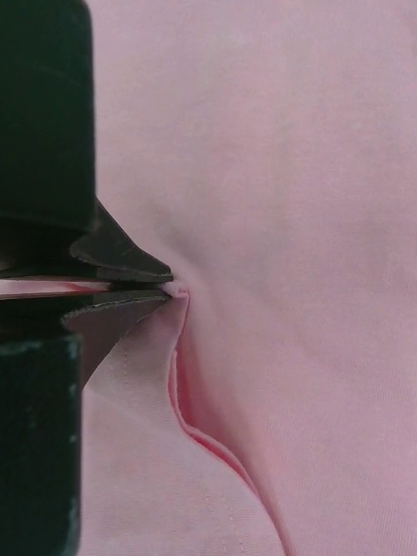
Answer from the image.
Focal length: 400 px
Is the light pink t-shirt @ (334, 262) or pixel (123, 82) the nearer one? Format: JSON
{"result": "light pink t-shirt @ (334, 262)"}
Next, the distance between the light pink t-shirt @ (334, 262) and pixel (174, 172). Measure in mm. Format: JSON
{"result_mm": 71}
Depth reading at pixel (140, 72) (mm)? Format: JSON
{"result_mm": 168}
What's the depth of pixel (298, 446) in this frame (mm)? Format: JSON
{"result_mm": 132}
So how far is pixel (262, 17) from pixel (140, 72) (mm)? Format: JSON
{"result_mm": 53}
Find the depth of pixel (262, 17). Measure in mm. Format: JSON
{"result_mm": 153}
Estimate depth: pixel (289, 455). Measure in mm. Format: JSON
{"result_mm": 133}
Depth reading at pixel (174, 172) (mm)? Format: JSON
{"result_mm": 158}
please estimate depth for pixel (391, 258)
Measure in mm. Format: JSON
{"result_mm": 129}
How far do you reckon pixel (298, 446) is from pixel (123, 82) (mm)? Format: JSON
{"result_mm": 160}
